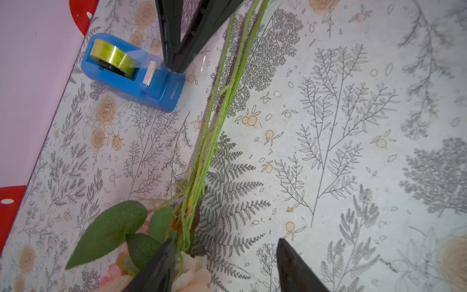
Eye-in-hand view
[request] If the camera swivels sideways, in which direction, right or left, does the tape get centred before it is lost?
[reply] Left.
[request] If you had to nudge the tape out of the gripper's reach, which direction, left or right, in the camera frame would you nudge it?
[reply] Left.
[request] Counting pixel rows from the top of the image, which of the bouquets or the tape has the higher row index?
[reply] The bouquets.
